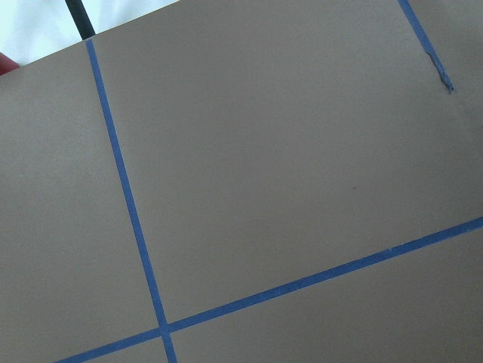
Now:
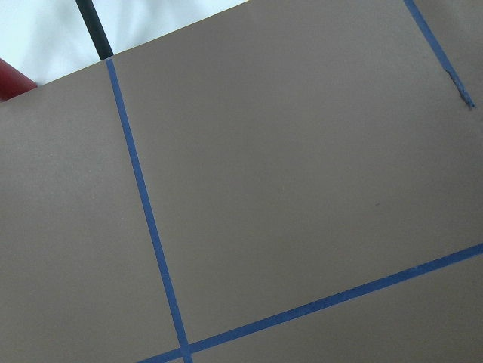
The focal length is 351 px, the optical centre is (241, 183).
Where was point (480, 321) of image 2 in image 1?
[451, 302]
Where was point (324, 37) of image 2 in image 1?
[305, 18]
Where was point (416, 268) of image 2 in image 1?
[390, 250]
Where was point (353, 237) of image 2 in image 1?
[329, 219]
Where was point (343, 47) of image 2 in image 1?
[324, 28]
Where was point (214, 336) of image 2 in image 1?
[192, 316]
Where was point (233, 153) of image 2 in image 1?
[213, 136]
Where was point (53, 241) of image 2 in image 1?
[34, 223]
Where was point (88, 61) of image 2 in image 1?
[70, 41]
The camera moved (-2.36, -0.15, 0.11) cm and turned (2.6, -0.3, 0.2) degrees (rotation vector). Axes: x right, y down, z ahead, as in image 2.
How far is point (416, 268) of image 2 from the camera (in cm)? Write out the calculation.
Match in image 1: (390, 250)
Lens distortion: small
Without the rotation = (390, 250) rotated by (-2.6, 0.3, -0.2) degrees = (394, 266)
Parallax in x = 394 - 416 = -22 px
Pixels from centre = 394 - 241 = 153 px
Depth = (focal length * move right - pixels from centre * move ahead) / parallax = (351 * (-2.36) - 153 * 0.11) / (-22) = (-828.36 - 16.83) / (-22) = -845.19 / (-22) = 38.4 cm
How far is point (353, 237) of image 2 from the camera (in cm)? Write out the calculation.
Match in image 1: (329, 219)
Lens distortion: small
Without the rotation = (329, 219) rotated by (-2.6, 0.3, -0.2) degrees = (332, 235)
Parallax in x = 332 - 353 = -21 px
Pixels from centre = 332 - 241 = 91 px
Depth = (focal length * move right - pixels from centre * move ahead) / parallax = (351 * (-2.36) - 91 * 0.11) / (-21) = (-828.36 - 10.01) / (-21) = -838.37 / (-21) = 39.9 cm
